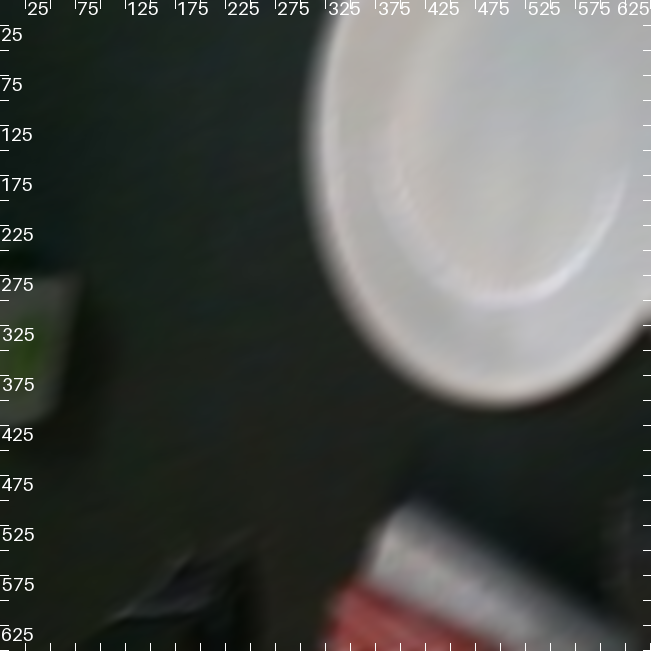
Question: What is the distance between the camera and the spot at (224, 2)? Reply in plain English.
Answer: Somewhere near 0.238 m.

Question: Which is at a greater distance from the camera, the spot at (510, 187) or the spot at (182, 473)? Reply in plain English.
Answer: That's the spot at (182, 473).

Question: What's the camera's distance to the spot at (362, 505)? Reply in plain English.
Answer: It's about 0.226 m away.

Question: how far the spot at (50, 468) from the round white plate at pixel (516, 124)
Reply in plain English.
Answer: About 0.165 m.

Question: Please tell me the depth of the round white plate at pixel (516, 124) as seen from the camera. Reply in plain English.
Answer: Depth: 0.202 m.

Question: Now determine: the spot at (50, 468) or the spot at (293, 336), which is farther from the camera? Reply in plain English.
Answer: The spot at (50, 468) sits farther back.

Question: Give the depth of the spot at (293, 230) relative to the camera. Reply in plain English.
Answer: About 0.231 m from the camera.

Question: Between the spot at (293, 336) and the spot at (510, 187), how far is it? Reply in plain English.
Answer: It comes to 0.067 m.

